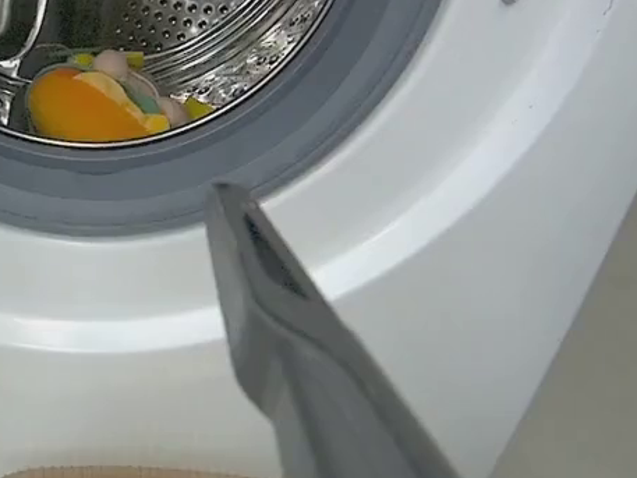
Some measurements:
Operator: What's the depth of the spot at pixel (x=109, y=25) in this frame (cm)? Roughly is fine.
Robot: Roughly 69 cm.
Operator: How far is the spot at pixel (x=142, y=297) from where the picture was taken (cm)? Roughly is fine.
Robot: That's 44 cm.
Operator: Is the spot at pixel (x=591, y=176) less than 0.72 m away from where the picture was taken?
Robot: Yes.
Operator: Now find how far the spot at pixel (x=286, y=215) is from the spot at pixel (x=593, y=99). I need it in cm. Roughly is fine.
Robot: The distance is about 17 cm.
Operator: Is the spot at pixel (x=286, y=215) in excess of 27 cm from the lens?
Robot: Yes.
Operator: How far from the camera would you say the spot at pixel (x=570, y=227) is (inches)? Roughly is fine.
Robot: It's roughly 18 in from the lens.
